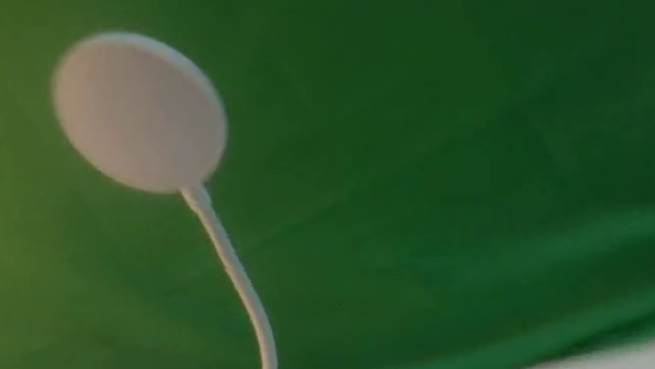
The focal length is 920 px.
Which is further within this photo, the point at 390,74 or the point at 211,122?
the point at 390,74

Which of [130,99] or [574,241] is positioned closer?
[130,99]

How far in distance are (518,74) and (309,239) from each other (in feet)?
0.663

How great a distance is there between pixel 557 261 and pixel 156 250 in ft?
1.036

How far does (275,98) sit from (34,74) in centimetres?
18.2

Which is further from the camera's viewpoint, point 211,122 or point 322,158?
point 322,158

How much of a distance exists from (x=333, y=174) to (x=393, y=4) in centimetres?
13.4

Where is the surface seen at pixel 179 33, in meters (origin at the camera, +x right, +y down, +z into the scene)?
(-0.108, -0.110, 0.683)

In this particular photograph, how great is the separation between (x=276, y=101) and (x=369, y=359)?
0.220 m

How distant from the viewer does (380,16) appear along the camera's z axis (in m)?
0.664

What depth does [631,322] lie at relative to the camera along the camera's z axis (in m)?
0.694

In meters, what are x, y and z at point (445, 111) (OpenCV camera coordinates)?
(0.088, -0.054, 0.680)

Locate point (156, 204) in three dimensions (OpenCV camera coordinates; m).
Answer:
(-0.134, 0.016, 0.726)

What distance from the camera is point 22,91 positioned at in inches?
27.91

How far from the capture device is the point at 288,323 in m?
0.734

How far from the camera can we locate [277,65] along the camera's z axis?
2.235ft

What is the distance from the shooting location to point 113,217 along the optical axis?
733 millimetres

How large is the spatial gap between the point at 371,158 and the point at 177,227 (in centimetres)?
16.5

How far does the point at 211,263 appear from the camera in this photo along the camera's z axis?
73.8cm

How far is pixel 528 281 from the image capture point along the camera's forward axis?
70.2 centimetres

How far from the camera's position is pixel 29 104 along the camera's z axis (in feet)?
2.335
